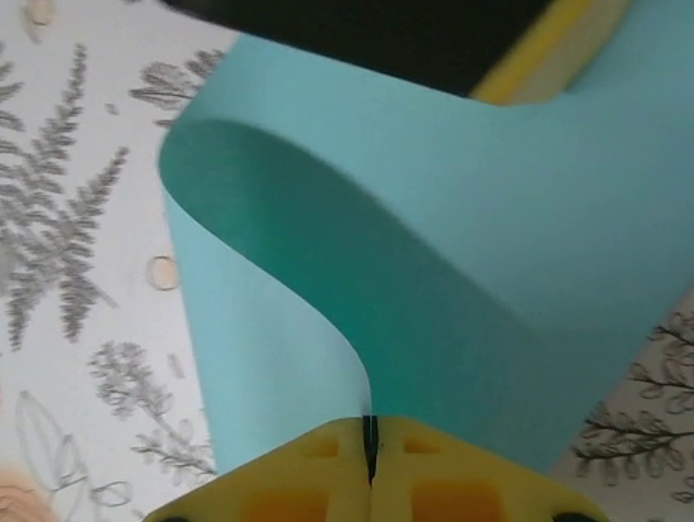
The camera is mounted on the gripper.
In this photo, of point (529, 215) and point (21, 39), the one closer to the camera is point (529, 215).
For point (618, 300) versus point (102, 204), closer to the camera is point (618, 300).
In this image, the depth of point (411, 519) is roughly 6cm.
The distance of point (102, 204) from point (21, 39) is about 5cm.
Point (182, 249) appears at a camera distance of 13cm.
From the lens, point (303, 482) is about 7cm away.
